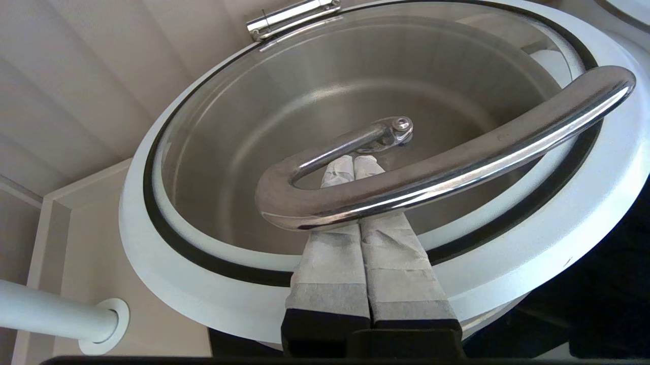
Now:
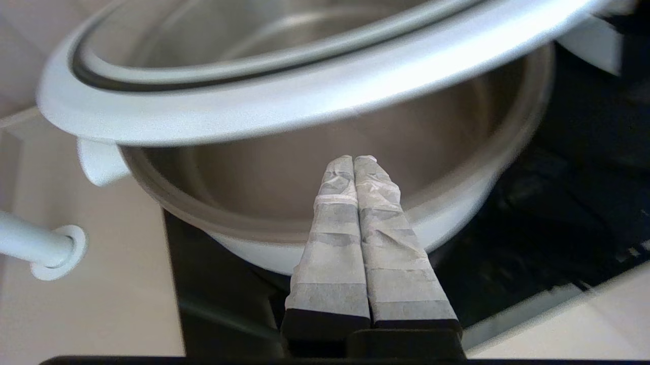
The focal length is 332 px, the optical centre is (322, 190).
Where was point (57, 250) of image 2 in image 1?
[101, 325]
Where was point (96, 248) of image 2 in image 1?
[138, 322]
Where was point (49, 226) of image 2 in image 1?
[93, 302]
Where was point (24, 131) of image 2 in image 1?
[71, 200]
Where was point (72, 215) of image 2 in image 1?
[115, 288]
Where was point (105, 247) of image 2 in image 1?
[146, 322]
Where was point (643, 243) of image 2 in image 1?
out of view
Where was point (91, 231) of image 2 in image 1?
[133, 304]
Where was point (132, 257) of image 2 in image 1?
[172, 333]
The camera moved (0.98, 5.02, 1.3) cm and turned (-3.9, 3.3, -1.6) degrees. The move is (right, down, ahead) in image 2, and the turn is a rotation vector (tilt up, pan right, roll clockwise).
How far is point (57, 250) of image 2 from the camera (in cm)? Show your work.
Match in image 1: (101, 325)
Lens distortion: small
With the camera's turn undone = (101, 325) rotated by (3.9, -3.3, 1.6) degrees = (75, 298)
Disparity in y = 298 - 250 = 48 px
Pixels from centre = 298 - 190 = 108 px
Depth = (focal length · move down - pixels from centre · move ahead) / disparity = (332 · 5.02 - 108 · 1.3) / 48 = (1666.64 - 140.4) / 48 = 1526.24 / 48 = 31.8 cm
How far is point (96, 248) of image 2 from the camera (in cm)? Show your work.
Match in image 1: (138, 322)
Lens distortion: small
With the camera's turn undone = (138, 322) rotated by (3.9, -3.3, 1.6) degrees = (114, 295)
Disparity in y = 295 - 248 = 47 px
Pixels from centre = 295 - 190 = 105 px
Depth = (focal length · move down - pixels from centre · move ahead) / disparity = (332 · 5.02 - 105 · 1.3) / 47 = (1666.64 - 136.5) / 47 = 1530.14 / 47 = 32.6 cm
